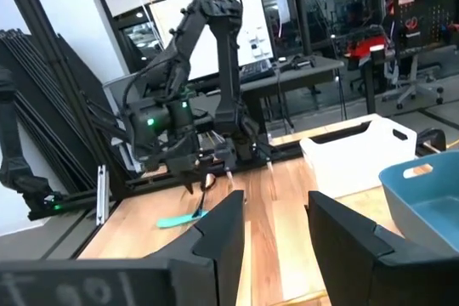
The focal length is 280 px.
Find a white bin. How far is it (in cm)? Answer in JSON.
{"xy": [347, 161], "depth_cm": 48.4}
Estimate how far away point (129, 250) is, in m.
0.531
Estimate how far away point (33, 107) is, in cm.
247.2
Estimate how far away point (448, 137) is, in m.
2.269
